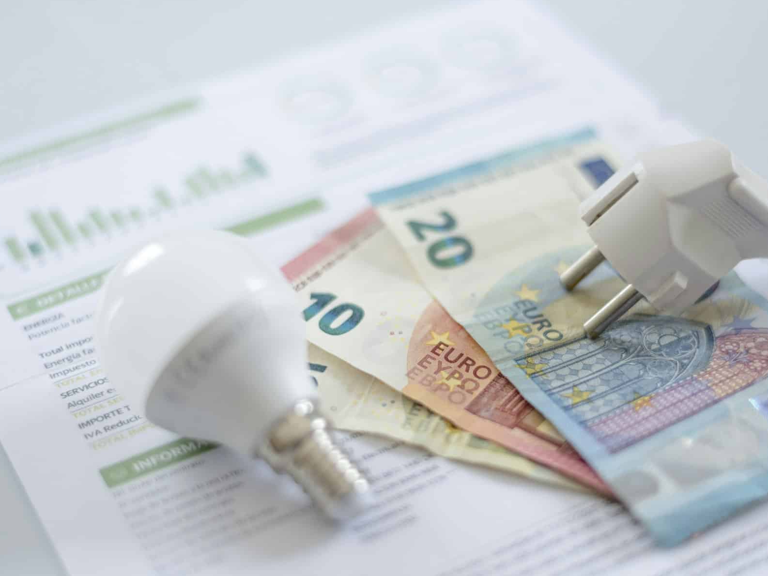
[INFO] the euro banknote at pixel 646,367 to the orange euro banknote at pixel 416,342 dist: 5 centimeters
